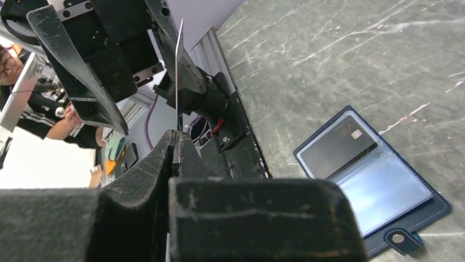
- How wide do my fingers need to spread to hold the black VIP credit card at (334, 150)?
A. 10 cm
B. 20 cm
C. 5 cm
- C.
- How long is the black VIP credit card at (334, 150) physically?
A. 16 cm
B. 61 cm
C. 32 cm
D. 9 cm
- D.
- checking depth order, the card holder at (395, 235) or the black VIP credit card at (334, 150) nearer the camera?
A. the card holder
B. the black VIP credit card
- A.
